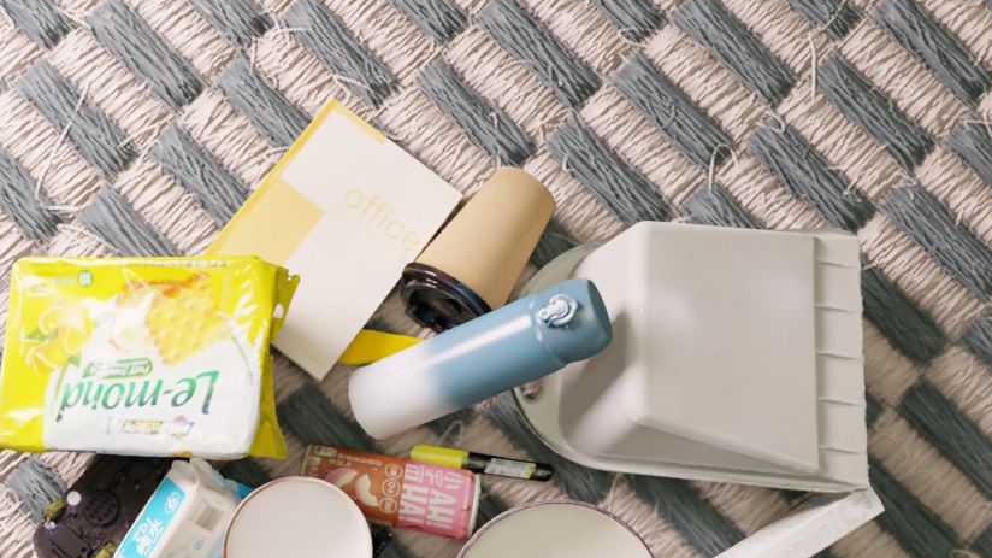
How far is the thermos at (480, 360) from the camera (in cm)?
87.1
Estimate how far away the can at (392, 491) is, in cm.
91.2
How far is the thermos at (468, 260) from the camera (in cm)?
92.5
